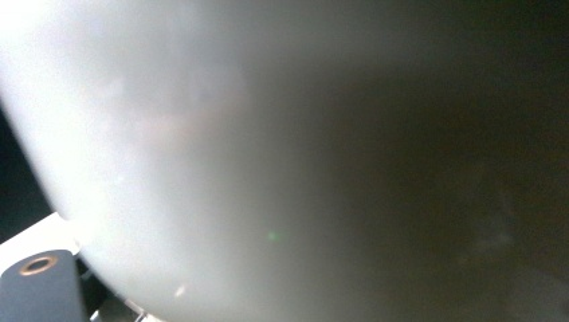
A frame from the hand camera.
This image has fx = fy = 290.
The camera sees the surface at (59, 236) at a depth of 0.42 m.
